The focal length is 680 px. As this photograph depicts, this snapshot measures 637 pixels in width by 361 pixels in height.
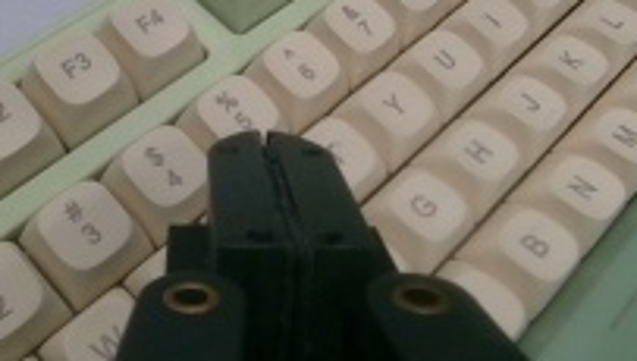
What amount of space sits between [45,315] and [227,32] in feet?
0.248

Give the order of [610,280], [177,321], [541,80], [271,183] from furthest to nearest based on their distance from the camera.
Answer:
[541,80] → [610,280] → [271,183] → [177,321]

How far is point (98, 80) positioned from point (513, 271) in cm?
8.6

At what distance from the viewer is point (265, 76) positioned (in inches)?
5.54

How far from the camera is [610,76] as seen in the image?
0.563ft

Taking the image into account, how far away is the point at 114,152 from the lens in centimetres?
12.9

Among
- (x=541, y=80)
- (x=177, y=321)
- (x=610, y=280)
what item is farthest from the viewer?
(x=541, y=80)

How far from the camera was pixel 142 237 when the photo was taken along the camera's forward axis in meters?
0.121

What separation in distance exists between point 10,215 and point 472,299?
0.084 m

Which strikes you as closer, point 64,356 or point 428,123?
point 64,356

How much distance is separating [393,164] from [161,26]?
0.182 ft

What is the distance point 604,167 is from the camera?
0.152 m

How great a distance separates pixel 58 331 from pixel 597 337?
94 millimetres

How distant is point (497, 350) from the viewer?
0.067m

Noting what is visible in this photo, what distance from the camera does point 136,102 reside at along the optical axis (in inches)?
5.37

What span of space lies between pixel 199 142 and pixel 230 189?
0.049 meters

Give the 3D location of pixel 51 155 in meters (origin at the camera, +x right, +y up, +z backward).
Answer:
(-0.051, 0.005, -0.124)

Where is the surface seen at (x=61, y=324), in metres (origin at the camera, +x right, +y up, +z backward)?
(-0.044, -0.025, -0.112)

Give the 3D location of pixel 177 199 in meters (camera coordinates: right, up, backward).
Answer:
(-0.026, -0.003, -0.122)

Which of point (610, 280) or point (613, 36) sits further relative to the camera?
point (613, 36)

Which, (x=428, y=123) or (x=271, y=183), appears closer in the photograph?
(x=271, y=183)

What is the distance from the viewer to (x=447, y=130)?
0.498 ft

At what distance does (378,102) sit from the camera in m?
0.146
